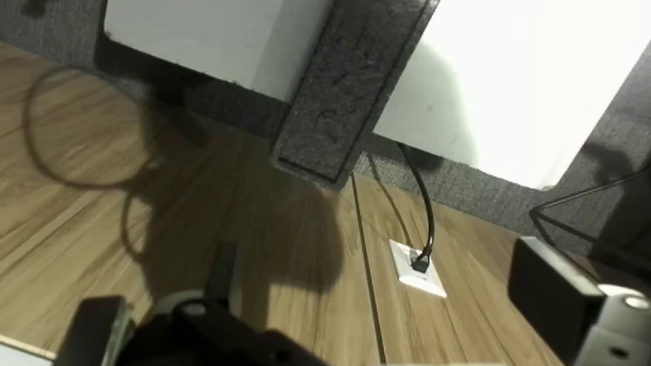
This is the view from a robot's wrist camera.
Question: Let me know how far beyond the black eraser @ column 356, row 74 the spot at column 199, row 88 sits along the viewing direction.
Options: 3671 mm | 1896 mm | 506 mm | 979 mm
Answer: 979 mm

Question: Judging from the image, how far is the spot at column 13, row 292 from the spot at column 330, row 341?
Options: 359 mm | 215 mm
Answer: 359 mm

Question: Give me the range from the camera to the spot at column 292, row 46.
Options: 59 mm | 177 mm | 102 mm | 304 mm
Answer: 304 mm

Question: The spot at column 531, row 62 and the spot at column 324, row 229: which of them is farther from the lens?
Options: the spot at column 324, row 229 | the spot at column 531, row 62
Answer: the spot at column 324, row 229

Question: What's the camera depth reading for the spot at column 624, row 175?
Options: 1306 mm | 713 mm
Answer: 1306 mm

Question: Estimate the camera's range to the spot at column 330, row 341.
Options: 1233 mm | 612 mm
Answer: 612 mm

